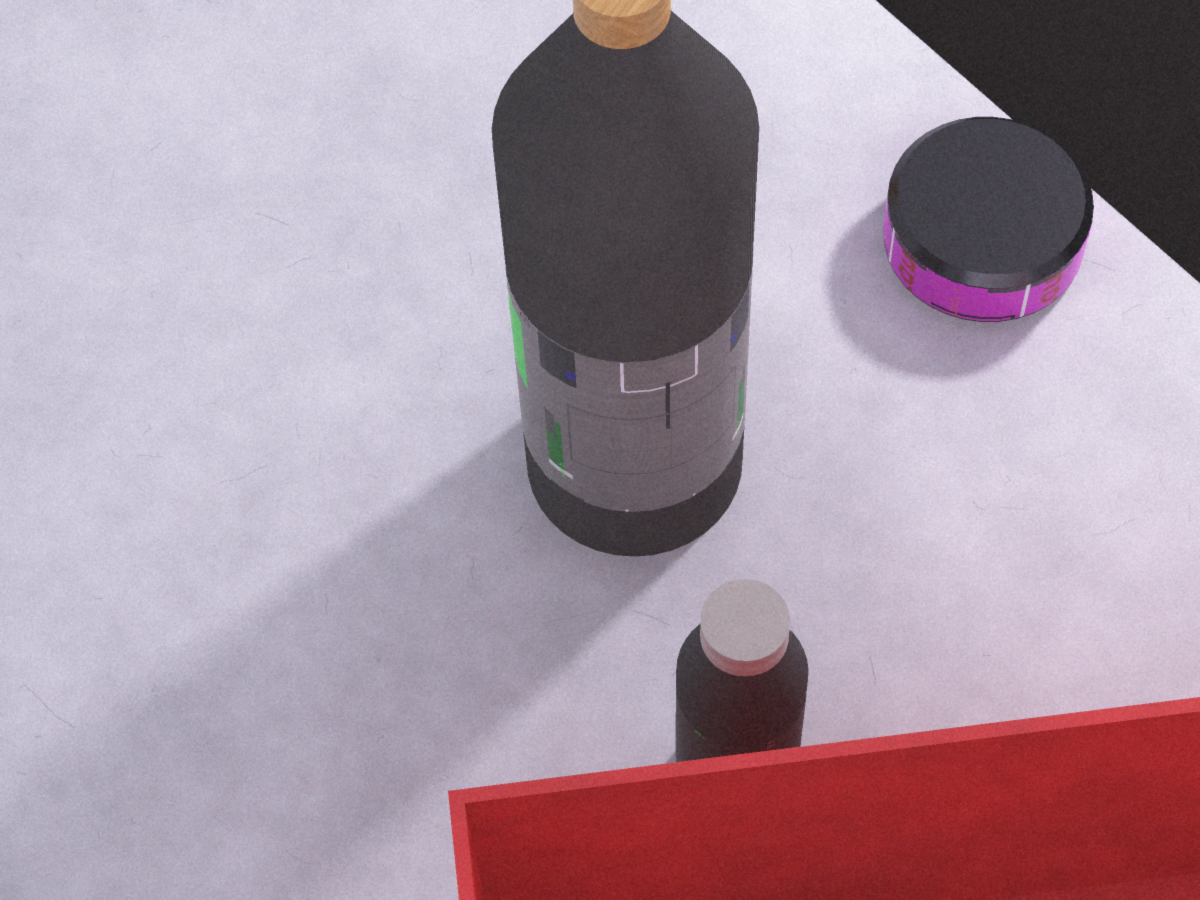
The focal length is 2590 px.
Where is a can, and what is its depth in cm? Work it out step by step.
Position in the image: (987, 218)
Edges: (886, 204), (1089, 233)
Size in pixels = sqrt((1089 - 886)^2 + (233 - 204)^2) = 205 px
True size ≈ 8.4 cm
Distance from the camera = focal length * true size / size in pixels = 2590 * 8.4 / 205 = 106.1 cm
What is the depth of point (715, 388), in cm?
94.0
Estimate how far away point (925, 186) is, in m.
1.07
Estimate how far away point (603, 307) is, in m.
0.87
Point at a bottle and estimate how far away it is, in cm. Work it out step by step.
Position in the image: (740, 676)
Edges: (676, 670), (808, 670)
Size in pixels = 808 - 676 = 132 px
True size ≈ 4.6 cm
Distance from the camera = focal length * true size / size in pixels = 2590 * 4.6 / 132 = 90.3 cm
